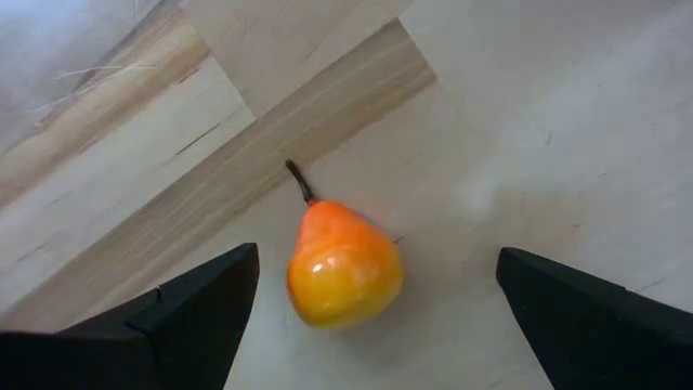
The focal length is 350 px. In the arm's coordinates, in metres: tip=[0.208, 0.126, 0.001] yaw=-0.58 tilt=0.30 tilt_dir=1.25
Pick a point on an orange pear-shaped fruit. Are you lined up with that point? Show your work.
Orange pear-shaped fruit: at (344, 264)
Where the gripper would land: (381, 259)
Gap right in the picture ≈ -0.009 m
Gap up in the picture ≈ 0.003 m
Picture right, in the arm's axes = (cos(yaw), sin(yaw)) = (cos(-0.58), sin(-0.58)) = (0.836, -0.548)
Picture up, in the arm's axes = (-sin(yaw), cos(yaw)) = (0.548, 0.836)
Move = gap right · picture right + gap up · picture up = -0.009 · (0.836, -0.548) + 0.003 · (0.548, 0.836) = (-0.006, 0.007) m
New position = tip + move = (0.208, 0.126) + (-0.006, 0.007) = (0.202, 0.133) m
Distance to move = √((-0.006)² + 0.007²) = 0.009 m
Lined up (within 0.02 m)? 0.009 < 0.02, so yes
